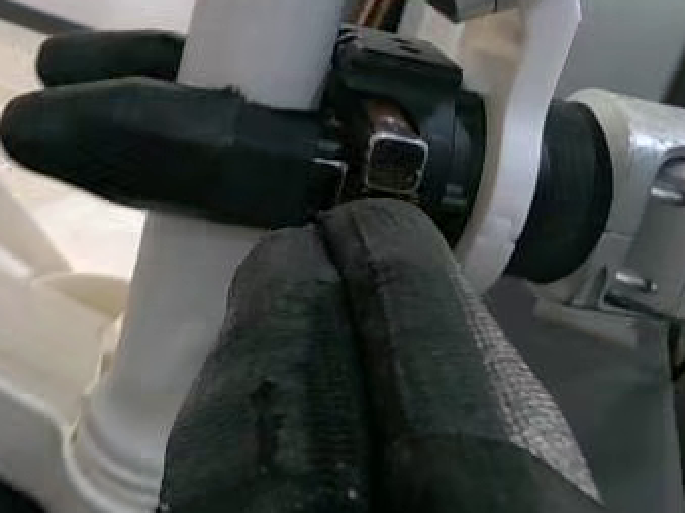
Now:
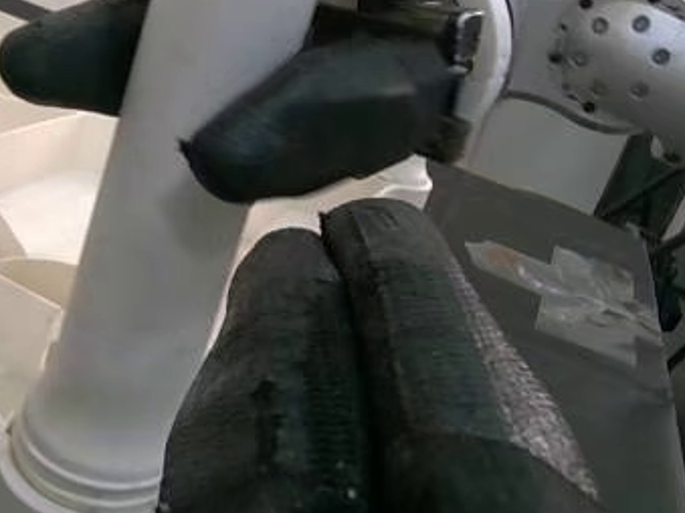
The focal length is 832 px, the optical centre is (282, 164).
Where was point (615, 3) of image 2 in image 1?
moved
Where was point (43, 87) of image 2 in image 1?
moved
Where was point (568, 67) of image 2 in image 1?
moved
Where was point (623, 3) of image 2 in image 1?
moved
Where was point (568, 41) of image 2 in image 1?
moved
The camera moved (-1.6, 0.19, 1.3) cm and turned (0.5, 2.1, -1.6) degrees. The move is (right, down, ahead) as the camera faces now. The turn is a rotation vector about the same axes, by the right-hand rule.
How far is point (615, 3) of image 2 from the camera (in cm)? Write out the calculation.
Match in image 1: it moved, so can't triangulate
Depth ≈ 25.1 cm
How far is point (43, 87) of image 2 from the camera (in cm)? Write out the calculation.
Match in image 1: it moved, so can't triangulate
Depth ≈ 16.6 cm
